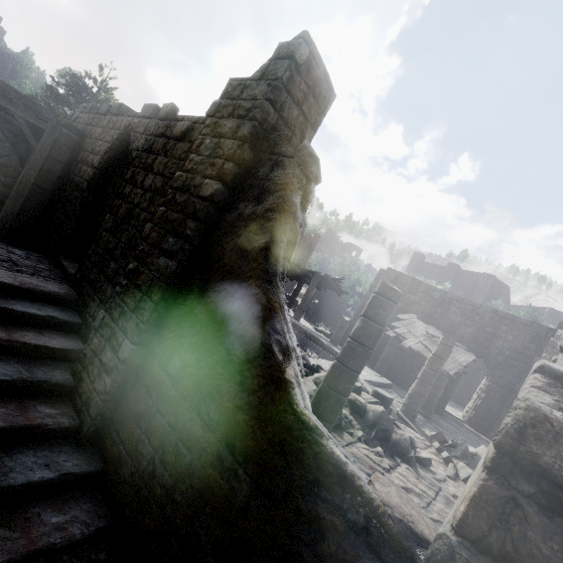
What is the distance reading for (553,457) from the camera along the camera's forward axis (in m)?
1.97

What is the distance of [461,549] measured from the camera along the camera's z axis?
2.10 metres

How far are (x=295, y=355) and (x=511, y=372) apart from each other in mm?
19231

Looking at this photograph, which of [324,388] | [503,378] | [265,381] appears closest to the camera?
[265,381]

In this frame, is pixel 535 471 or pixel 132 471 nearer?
pixel 535 471

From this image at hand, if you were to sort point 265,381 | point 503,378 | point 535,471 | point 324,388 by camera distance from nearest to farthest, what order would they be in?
point 535,471, point 265,381, point 324,388, point 503,378

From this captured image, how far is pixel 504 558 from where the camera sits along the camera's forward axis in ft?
6.58

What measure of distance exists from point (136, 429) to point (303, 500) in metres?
2.91

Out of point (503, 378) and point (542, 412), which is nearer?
point (542, 412)

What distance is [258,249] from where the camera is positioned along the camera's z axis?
4.35 metres

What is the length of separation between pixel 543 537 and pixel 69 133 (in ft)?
41.8

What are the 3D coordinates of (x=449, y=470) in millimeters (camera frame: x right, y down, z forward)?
(4201, 4745, 8279)

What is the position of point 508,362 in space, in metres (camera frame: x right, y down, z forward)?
(12.74, 4.57, 18.54)

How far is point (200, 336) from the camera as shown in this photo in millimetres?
4483

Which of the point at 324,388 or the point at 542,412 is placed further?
the point at 324,388

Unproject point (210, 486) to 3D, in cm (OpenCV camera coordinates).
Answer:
(-83, 234, 365)

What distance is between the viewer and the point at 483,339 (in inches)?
769

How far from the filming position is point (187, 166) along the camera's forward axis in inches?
217

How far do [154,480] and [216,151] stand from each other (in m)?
4.92

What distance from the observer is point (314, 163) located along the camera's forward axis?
15.6 ft

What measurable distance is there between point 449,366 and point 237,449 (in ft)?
46.0

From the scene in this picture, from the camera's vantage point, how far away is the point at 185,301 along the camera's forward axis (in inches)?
195

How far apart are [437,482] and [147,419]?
6615mm
